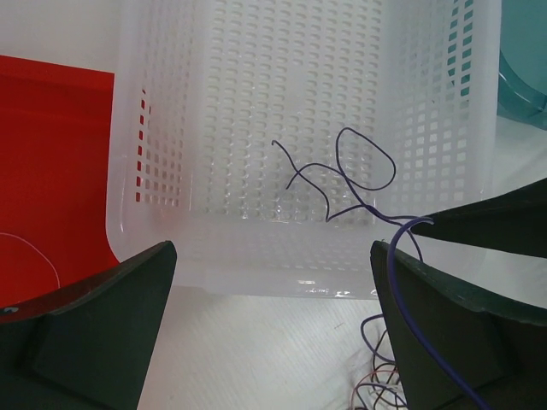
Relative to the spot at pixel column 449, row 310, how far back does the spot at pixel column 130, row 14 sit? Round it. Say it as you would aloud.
five inches
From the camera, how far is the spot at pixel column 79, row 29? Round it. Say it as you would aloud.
twelve inches
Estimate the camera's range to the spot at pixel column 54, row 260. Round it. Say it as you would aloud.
eleven inches
